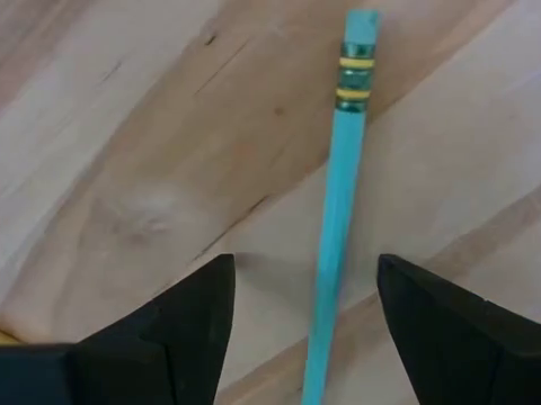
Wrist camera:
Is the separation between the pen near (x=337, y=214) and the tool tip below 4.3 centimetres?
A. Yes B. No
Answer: A
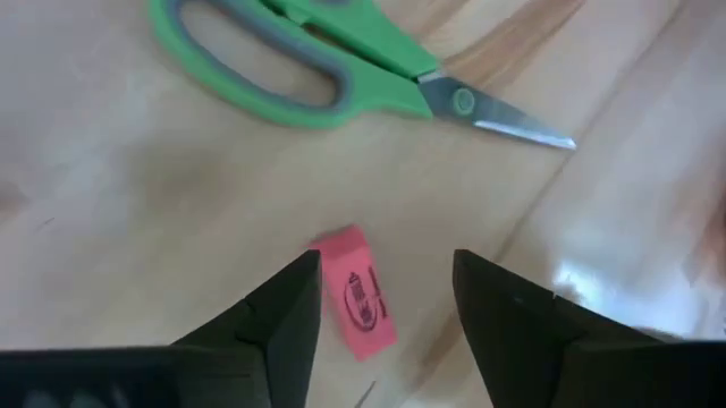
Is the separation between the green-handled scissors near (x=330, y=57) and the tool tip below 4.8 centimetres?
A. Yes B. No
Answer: B
